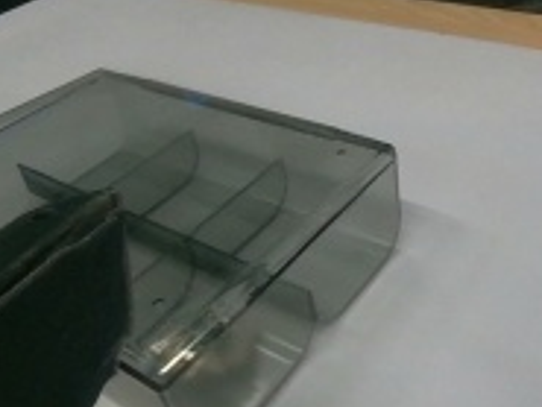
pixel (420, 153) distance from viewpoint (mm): 314
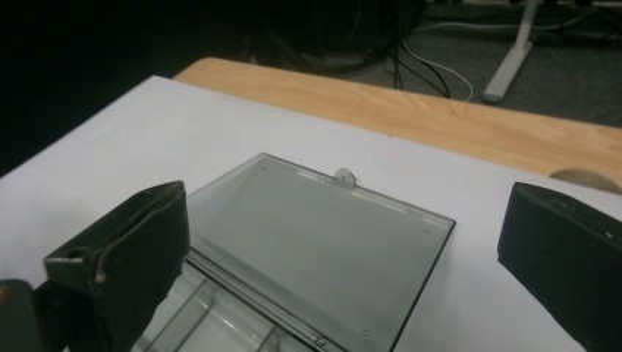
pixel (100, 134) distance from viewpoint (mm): 411
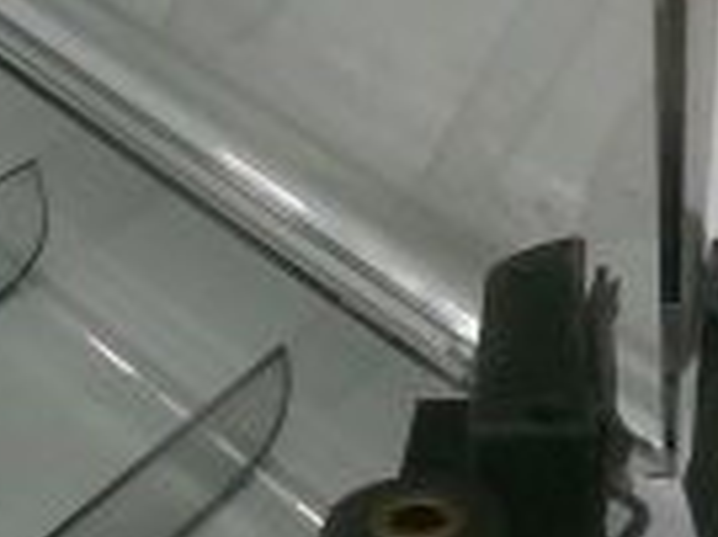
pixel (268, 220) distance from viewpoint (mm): 171
